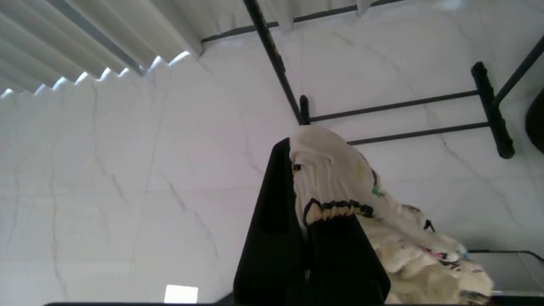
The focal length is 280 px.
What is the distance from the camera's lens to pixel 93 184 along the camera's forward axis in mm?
1484

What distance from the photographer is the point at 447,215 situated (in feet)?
3.174

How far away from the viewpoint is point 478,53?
1.139m

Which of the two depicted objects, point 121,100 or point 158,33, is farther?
point 121,100

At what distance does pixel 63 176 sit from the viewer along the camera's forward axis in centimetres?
157.0

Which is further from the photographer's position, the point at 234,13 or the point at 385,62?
the point at 234,13

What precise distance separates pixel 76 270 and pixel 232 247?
2.645 ft

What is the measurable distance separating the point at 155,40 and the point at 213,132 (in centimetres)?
62.9

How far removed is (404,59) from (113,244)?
5.253ft

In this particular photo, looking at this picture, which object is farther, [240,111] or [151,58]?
[151,58]

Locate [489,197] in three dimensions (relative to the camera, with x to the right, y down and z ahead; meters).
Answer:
(0.760, 0.148, 0.950)

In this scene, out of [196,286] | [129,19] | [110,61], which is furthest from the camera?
[110,61]

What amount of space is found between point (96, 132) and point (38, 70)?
64.1 centimetres

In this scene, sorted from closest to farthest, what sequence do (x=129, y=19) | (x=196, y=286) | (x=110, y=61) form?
(x=196, y=286) → (x=129, y=19) → (x=110, y=61)

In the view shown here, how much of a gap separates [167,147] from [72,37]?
77.9 cm

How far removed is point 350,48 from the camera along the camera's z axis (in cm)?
132.5

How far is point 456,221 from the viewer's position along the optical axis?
0.954 meters

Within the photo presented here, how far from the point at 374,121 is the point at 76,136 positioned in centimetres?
168.9

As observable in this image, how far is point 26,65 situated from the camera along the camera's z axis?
1706mm

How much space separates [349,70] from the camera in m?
1.285

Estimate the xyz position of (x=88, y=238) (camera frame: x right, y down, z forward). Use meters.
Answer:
(-0.907, 0.416, 1.362)

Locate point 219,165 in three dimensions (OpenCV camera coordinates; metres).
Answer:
(-0.239, 0.049, 1.304)

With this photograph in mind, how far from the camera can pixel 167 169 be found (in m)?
1.380
